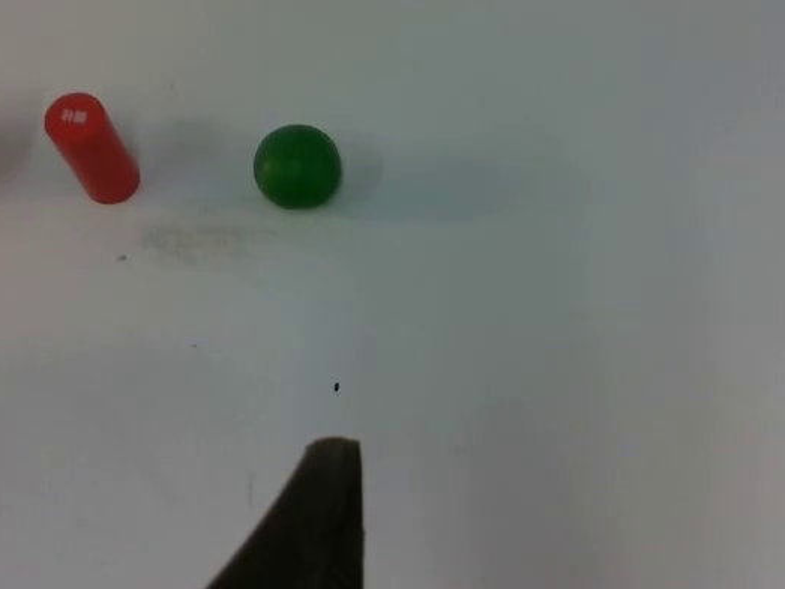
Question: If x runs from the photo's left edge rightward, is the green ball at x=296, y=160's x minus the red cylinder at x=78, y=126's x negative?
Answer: no

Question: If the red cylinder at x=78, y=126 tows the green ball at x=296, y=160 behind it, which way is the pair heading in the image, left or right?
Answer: left

